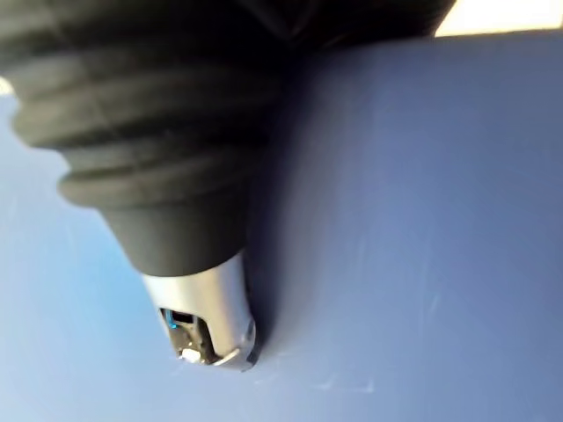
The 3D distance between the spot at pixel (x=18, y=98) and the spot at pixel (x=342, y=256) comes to 13.0 centimeters.
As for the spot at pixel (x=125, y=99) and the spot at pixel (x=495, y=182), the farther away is the spot at pixel (x=495, y=182).
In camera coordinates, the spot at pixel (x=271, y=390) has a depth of 15.3 centimeters.
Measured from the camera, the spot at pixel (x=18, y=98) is 7.1 centimeters away.
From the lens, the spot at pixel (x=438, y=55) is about 10.1 centimeters away.
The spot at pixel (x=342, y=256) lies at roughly 13.0 centimeters from the camera.
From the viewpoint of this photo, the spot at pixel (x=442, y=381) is 12.9 centimeters away.
